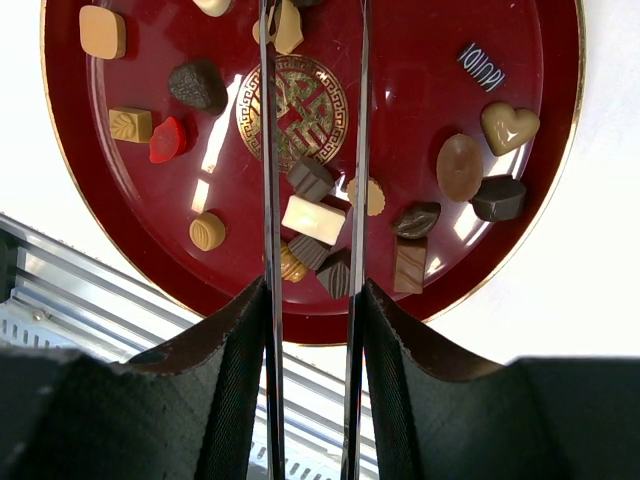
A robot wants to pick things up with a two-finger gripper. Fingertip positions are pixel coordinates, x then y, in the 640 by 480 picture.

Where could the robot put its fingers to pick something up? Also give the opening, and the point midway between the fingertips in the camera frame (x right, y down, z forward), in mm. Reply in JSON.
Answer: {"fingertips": [[189, 202], [231, 255]], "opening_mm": 46, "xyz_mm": [-77, -7, 273]}

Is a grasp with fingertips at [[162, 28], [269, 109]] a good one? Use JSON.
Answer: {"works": false, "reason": "slips"}

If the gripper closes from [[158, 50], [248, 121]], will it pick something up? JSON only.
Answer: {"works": true}

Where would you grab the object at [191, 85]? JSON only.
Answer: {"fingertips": [[150, 85], [252, 92]]}

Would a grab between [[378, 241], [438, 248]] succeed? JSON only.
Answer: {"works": true}

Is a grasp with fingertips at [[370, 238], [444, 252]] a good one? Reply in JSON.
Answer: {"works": true}

